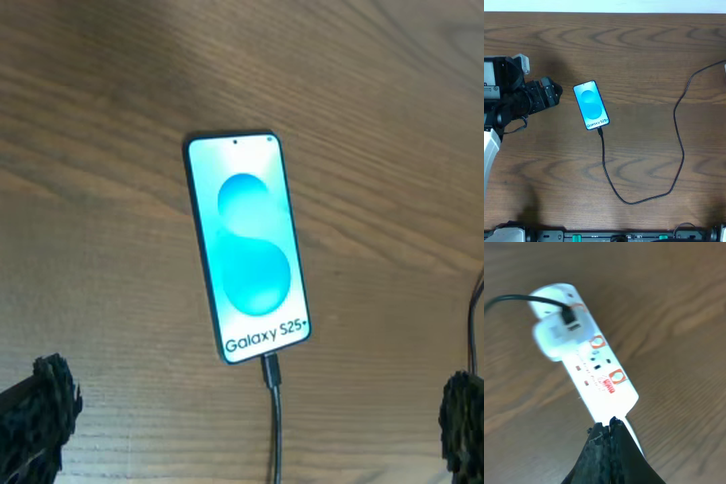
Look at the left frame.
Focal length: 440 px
After going 12 inches forward, am I still short of the charger near (272, 373)? Answer yes or no.
No.
